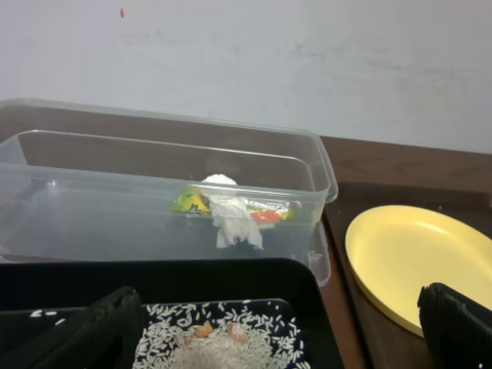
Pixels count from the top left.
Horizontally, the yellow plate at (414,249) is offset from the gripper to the right.
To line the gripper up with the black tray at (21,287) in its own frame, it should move 7 inches to the left and 4 inches down.
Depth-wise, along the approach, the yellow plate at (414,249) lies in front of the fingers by 9 inches.
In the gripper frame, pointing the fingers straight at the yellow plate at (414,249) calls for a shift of 6 inches to the right and 6 inches down.
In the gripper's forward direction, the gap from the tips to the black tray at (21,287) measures 4 inches.
